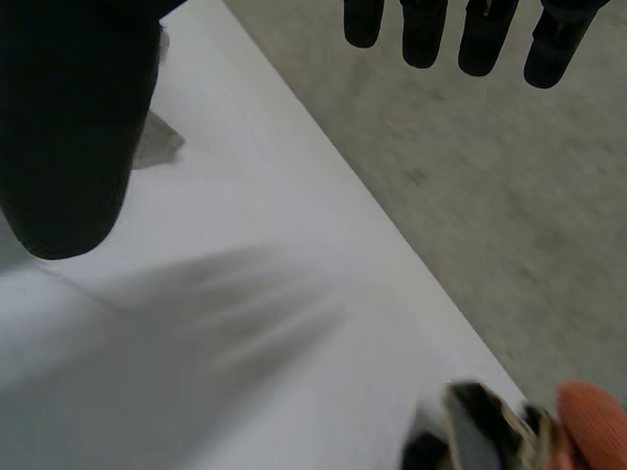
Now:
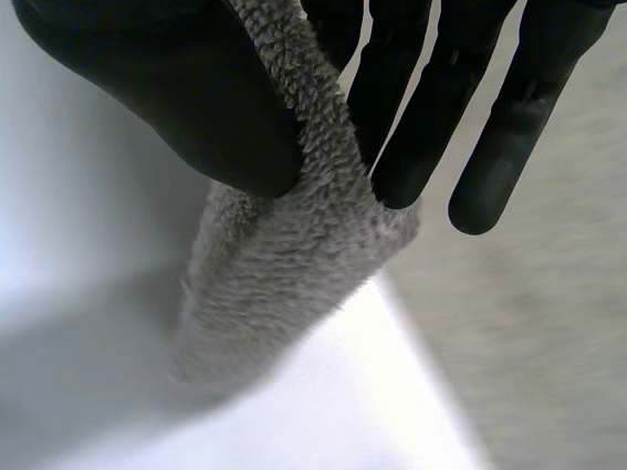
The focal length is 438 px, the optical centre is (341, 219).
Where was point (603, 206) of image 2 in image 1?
[615, 134]
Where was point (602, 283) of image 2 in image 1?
[626, 209]
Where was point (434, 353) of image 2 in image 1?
[469, 308]
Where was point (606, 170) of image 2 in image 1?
[613, 100]
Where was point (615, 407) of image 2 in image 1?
out of view
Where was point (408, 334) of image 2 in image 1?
[442, 292]
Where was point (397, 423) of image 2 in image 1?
[448, 363]
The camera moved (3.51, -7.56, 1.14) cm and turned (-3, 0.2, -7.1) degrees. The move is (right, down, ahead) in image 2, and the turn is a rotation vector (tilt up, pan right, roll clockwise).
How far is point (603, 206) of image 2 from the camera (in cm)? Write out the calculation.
In image 1: (615, 134)
Lens distortion: small
With the camera's turn undone = (615, 134) rotated by (3, -0.2, 7.1) degrees = (625, 145)
Shift in y = 145 - 206 = -61 px
Pixels from centre = 145 - 219 = -74 px
Depth = (focal length · move down - pixels from centre · move ahead) / shift = (438 · (-7.56) - (-74) · 1.14) / (-61) = (-3311.28 - (-84.36)) / (-61) = -3226.92 / (-61) = 52.9 cm
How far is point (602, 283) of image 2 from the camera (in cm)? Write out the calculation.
In image 1: (626, 209)
Lens distortion: small
With the camera's turn undone = (626, 209) rotated by (3, -0.2, 7.1) degrees = (624, 221)
Shift in y = 221 - 283 = -62 px
Pixels from centre = 221 - 219 = 2 px
Depth = (focal length · move down - pixels from centre · move ahead) / shift = (438 · (-7.56) - 2 · 1.14) / (-62) = (-3311.28 - 2.28) / (-62) = -3313.56 / (-62) = 53.4 cm
